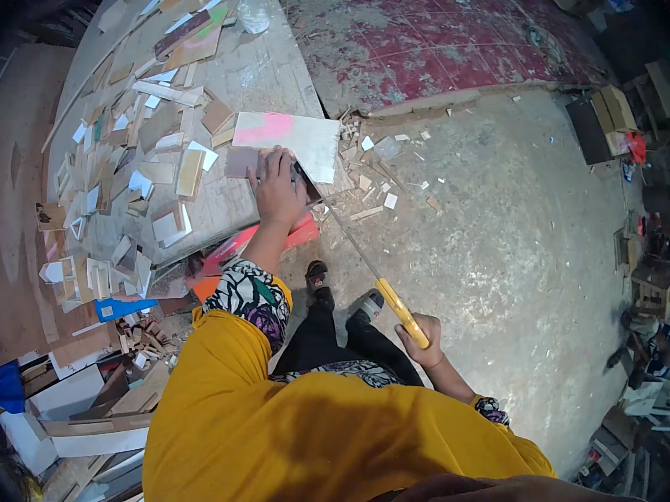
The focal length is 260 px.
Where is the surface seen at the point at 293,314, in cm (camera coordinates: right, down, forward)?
(-21.3, 33.0, 129.5)

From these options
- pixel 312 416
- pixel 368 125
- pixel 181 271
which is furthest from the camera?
pixel 368 125

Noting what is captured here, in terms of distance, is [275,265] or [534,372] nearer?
[275,265]

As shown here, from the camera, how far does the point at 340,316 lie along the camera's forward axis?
4.112 ft

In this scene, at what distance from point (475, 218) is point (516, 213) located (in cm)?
28.7

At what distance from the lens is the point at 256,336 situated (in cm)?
30.0

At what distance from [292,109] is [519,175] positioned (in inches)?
50.89

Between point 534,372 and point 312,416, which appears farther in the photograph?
point 534,372

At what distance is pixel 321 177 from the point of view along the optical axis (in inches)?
19.02

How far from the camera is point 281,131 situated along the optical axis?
0.479 m

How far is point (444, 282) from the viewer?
1187 millimetres

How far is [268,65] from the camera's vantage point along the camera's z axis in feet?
1.548

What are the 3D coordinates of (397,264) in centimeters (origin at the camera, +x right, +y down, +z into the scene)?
(29.4, 6.5, 120.2)

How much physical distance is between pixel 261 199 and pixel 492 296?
4.162 ft

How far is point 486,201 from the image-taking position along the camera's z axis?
115.0cm

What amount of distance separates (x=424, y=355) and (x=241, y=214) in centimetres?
43.7

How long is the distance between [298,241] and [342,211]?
36.3 cm

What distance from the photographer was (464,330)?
1.207 m

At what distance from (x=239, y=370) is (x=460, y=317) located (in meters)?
1.259

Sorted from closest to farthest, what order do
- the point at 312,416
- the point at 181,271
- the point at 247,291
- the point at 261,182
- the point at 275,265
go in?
the point at 312,416 → the point at 247,291 → the point at 275,265 → the point at 261,182 → the point at 181,271

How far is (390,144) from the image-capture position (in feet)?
3.808

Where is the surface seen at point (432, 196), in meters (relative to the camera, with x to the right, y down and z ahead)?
(0.469, -0.265, 1.167)

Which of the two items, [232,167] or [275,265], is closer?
[275,265]
